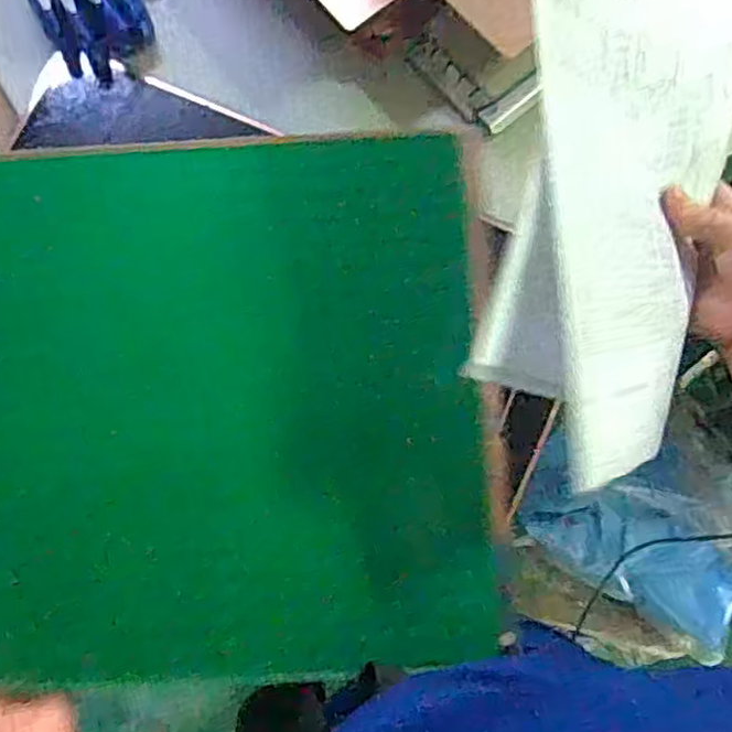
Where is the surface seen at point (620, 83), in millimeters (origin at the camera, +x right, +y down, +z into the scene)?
(154, -174, 471)

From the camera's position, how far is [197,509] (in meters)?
0.541

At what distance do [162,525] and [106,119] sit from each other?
0.410m

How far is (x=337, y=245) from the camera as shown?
56.0 centimetres

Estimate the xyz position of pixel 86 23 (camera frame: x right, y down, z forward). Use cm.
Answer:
(-26.9, -32.2, 68.3)

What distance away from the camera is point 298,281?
0.566 m

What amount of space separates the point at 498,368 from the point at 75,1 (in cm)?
55.9

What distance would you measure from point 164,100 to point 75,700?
551 millimetres

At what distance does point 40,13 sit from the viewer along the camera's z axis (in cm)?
68.4

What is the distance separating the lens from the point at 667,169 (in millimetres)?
508

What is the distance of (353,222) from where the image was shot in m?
0.556

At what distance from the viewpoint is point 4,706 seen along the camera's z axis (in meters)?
0.420

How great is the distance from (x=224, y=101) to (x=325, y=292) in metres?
0.279

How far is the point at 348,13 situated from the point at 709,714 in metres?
0.601

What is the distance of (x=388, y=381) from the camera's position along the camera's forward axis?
0.547 metres

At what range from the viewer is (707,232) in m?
0.513

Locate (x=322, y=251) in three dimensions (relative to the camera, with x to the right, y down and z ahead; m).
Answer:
(-0.037, -0.086, 0.563)

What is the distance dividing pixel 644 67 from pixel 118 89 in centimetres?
48.9
